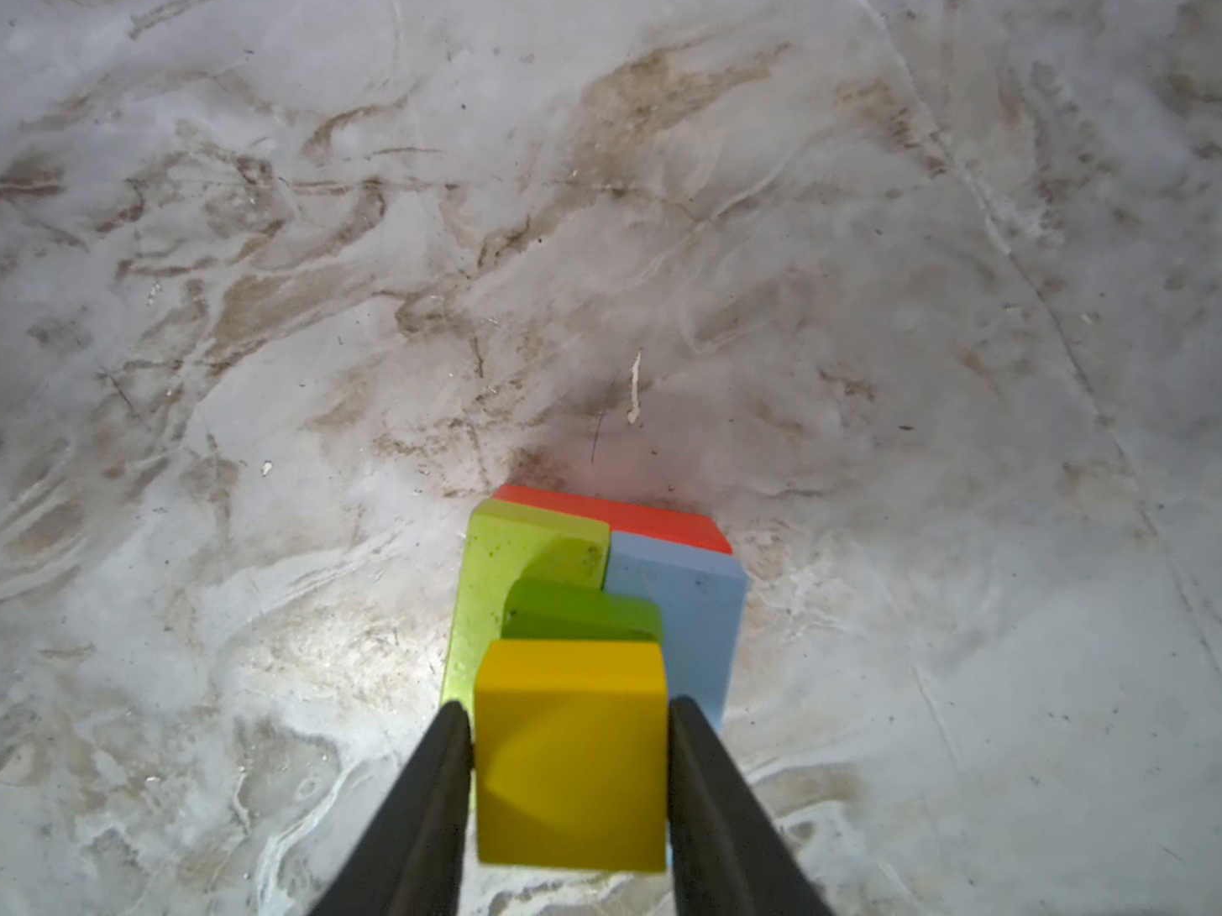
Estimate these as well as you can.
the yellow block located at (573, 760) depth estimate - 3 in
the yellow block located at (573, 760) measured width - 1 in
